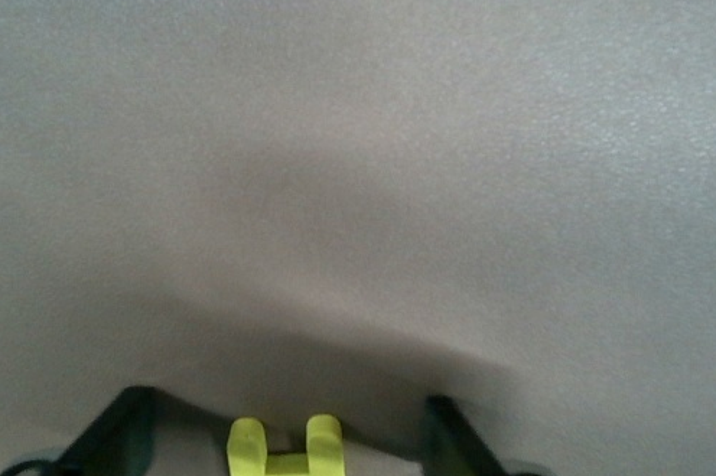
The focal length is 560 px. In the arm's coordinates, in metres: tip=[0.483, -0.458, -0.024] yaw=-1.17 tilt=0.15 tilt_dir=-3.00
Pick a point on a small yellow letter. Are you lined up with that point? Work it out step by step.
Small yellow letter: pixel (312, 475)
Where the gripper would land: (289, 425)
Offset right in the image ≈ 0.009 m
Offset up in the image ≈ 0.003 m
Image right, in the arm's axes = (cos(yaw), sin(yaw)) = (cos(-1.17), sin(-1.17)) = (0.390, -0.921)
Image up, in the arm's axes = (-sin(yaw), cos(yaw)) = (0.921, 0.390)
Move = offset right × image right + offset up × image up = 0.009 × (0.390, -0.921) + 0.003 × (0.921, 0.390) = (0.006, -0.007) m
Goal = tip + move = (0.483, -0.458) + (0.006, -0.007) = (0.489, -0.465) m
Distance to move = √(0.006² + (-0.007)²) = 0.009 m
Lined up (within 0.02 m)? 0.009 < 0.02, so yes
